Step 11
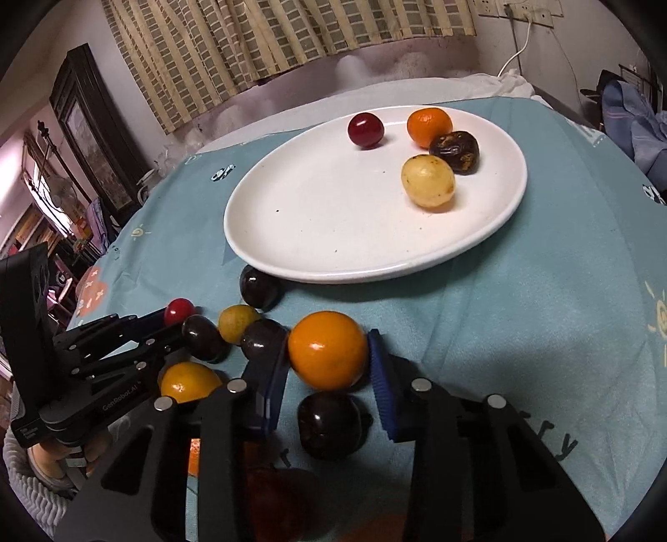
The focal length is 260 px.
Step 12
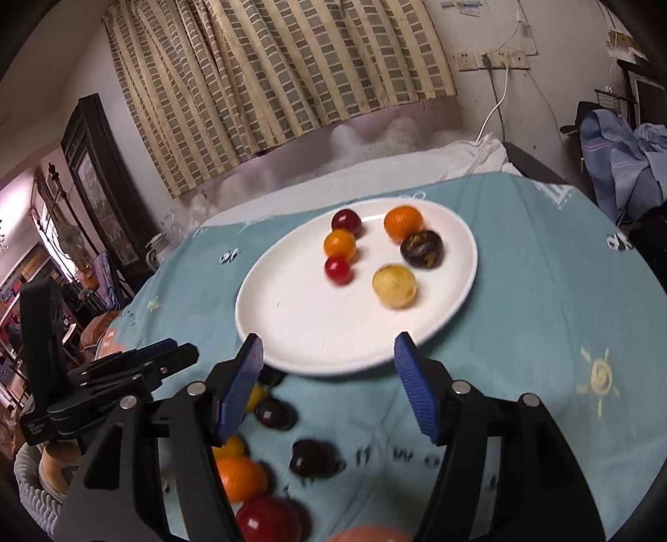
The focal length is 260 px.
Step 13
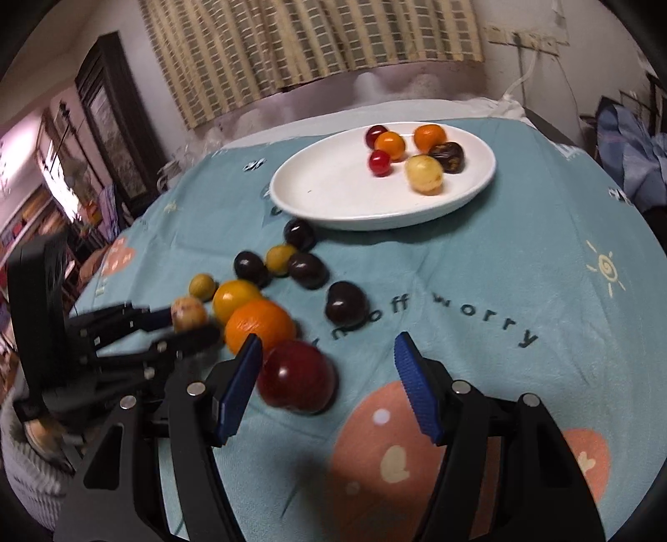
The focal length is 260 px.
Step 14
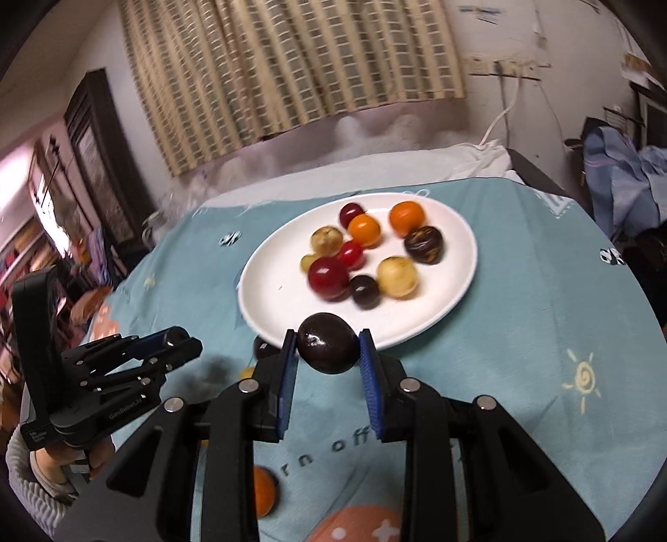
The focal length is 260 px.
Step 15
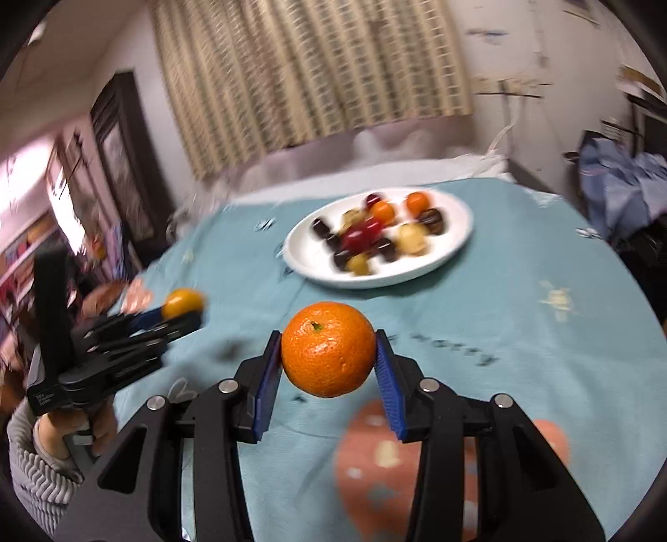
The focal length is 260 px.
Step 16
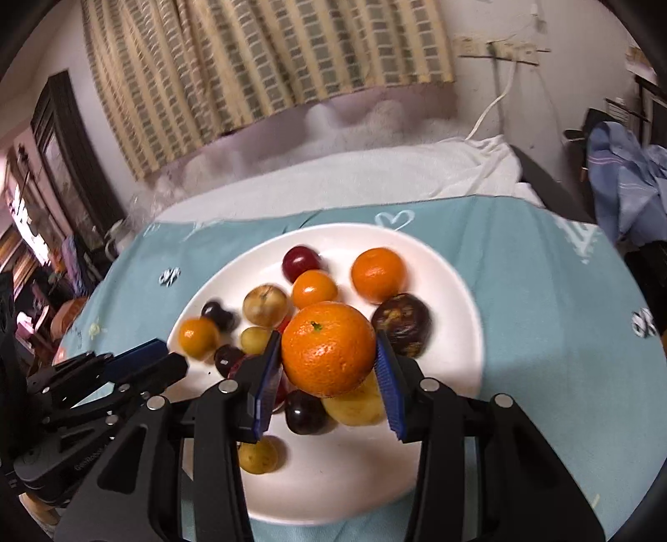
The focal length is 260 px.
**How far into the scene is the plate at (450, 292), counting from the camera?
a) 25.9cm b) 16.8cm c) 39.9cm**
b) 16.8cm

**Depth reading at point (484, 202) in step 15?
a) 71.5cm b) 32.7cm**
b) 32.7cm

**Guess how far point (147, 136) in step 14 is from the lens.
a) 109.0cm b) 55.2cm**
a) 109.0cm

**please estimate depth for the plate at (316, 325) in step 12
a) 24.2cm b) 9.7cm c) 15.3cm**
a) 24.2cm

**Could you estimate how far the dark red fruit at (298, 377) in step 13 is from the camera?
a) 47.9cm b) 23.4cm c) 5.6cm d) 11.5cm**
d) 11.5cm

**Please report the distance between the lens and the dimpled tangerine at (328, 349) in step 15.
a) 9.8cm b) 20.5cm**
a) 9.8cm

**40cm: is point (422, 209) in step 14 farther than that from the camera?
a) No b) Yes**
a) No

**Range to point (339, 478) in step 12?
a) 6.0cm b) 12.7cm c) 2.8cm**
b) 12.7cm

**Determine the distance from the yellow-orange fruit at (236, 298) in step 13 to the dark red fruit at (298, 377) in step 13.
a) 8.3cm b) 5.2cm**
a) 8.3cm

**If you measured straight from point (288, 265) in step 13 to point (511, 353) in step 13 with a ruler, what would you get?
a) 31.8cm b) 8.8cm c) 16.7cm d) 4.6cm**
c) 16.7cm

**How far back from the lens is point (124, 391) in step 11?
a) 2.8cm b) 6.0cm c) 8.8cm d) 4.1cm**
c) 8.8cm

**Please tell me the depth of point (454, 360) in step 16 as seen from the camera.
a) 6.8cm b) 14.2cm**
b) 14.2cm

